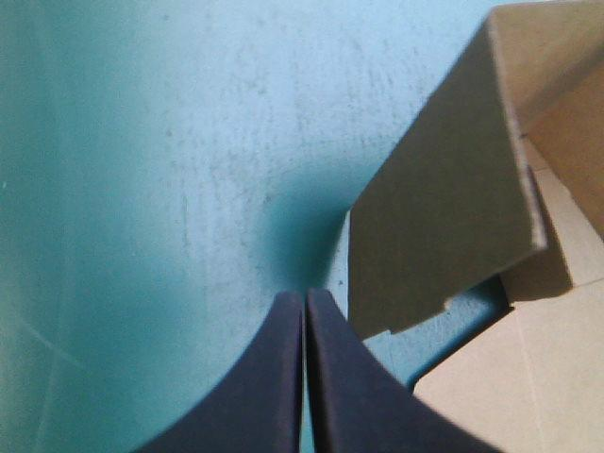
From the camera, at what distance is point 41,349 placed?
0.864 feet

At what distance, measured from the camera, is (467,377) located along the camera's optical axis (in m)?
0.345

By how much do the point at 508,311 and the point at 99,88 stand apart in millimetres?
335

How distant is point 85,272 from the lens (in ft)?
0.908

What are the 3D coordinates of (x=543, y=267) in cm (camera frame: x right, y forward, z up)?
(17.9, 34.5, -4.7)

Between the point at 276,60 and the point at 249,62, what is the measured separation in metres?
0.021

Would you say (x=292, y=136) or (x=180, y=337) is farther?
(x=292, y=136)

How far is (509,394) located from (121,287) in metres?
0.290

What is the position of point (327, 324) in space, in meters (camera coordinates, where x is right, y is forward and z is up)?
(0.006, 0.097, -0.025)

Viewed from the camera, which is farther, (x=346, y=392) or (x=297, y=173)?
(x=297, y=173)

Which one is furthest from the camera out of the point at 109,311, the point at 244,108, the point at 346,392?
the point at 244,108

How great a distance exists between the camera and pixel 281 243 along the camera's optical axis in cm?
31.7

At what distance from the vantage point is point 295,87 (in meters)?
0.339

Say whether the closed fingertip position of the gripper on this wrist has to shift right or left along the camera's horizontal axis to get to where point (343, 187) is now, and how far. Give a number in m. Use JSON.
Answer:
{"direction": "right", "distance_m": 0.031}

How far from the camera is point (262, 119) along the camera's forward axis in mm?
327

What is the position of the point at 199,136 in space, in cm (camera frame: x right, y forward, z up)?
(-6.6, 31.1, 4.5)

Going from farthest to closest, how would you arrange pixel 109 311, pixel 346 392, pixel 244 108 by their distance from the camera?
pixel 244 108, pixel 109 311, pixel 346 392

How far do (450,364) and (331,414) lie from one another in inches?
12.11

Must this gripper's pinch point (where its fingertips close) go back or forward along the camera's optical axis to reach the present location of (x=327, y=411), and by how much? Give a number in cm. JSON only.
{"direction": "back", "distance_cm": 5.0}

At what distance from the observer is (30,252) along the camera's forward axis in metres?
0.270

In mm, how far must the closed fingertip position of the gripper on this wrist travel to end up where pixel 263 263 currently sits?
192

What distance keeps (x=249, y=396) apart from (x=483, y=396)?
330mm

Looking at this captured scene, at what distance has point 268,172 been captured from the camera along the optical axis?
0.322 m

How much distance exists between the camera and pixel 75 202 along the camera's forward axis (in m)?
0.281

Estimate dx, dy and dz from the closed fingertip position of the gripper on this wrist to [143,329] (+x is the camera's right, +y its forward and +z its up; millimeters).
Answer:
(-94, 161, -44)

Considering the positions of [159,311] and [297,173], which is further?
[297,173]

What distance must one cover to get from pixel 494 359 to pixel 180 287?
0.782ft
